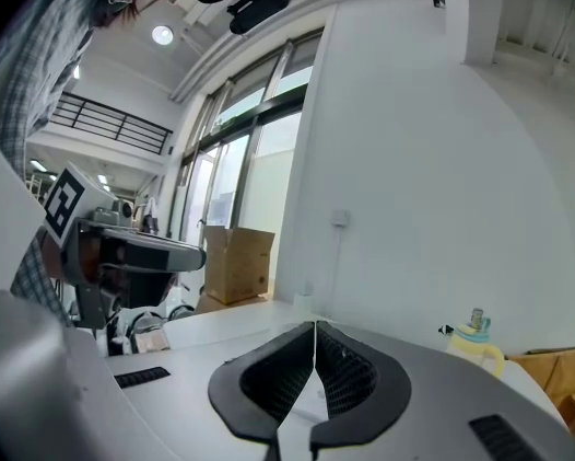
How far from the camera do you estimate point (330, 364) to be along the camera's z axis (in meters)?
0.077

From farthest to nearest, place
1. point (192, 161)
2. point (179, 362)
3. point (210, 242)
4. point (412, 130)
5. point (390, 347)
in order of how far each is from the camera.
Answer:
point (192, 161) > point (210, 242) > point (412, 130) > point (390, 347) > point (179, 362)

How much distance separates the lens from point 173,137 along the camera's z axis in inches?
142.05

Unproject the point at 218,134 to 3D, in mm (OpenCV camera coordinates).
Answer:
(-1148, -1550, 2434)

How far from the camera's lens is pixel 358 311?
27.41 inches

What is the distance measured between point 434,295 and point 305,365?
2.499 ft

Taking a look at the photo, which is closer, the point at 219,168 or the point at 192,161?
the point at 219,168

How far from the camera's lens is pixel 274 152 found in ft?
5.559

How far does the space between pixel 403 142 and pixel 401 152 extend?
0.060 metres

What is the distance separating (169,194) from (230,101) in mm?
2387

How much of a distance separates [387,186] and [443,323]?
684 mm

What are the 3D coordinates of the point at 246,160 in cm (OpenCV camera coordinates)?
(-49.2, -82.1, 187.6)

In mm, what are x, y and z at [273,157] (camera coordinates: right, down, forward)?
(-156, -777, 1695)

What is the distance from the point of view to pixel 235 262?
0.906m

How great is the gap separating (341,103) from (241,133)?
167.0 cm

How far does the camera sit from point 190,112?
140.08 inches

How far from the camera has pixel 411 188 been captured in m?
0.622

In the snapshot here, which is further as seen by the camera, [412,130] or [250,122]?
[250,122]

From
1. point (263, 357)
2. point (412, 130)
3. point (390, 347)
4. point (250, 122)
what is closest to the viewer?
point (263, 357)

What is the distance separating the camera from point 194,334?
0.463m

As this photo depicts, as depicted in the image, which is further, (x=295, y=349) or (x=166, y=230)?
(x=166, y=230)

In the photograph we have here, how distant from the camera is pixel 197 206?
2.704m

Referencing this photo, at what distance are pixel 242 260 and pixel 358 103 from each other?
1194 mm
